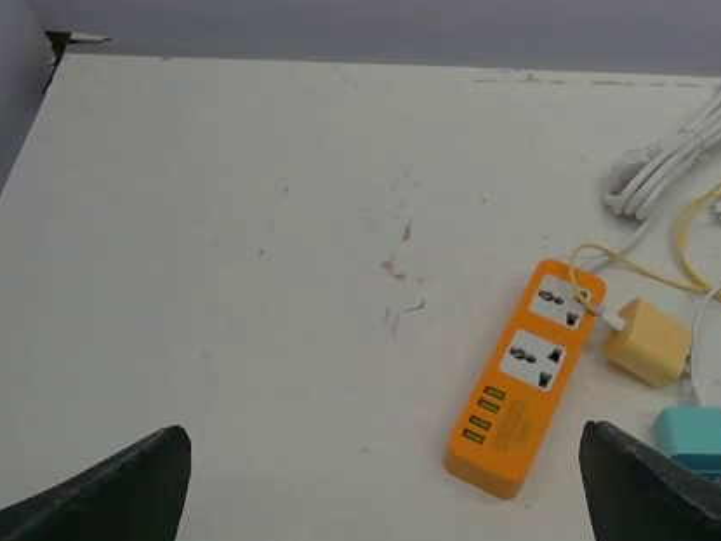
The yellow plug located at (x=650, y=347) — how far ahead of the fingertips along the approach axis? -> 18.7 centimetres
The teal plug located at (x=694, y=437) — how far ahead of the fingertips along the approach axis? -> 13.1 centimetres
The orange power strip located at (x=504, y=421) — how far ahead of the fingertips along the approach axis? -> 13.7 centimetres
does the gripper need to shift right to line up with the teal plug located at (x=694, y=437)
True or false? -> True
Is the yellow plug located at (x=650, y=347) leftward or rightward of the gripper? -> Right
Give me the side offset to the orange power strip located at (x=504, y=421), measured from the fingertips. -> Right 5.5 centimetres
